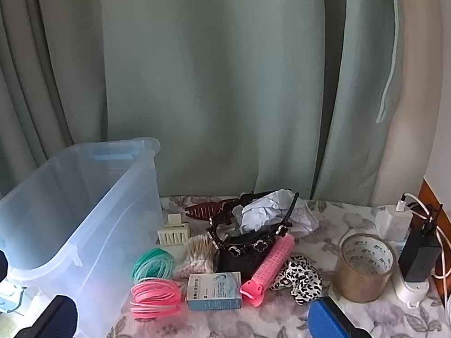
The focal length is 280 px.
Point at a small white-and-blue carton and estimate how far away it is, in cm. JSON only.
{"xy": [215, 291], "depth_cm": 33.2}
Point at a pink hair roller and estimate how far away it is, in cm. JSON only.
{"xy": [269, 270], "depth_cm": 33.0}
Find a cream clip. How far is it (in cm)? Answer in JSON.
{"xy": [174, 234], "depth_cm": 42.8}
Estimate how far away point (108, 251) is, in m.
0.318
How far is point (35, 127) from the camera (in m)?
0.429
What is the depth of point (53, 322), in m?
0.079
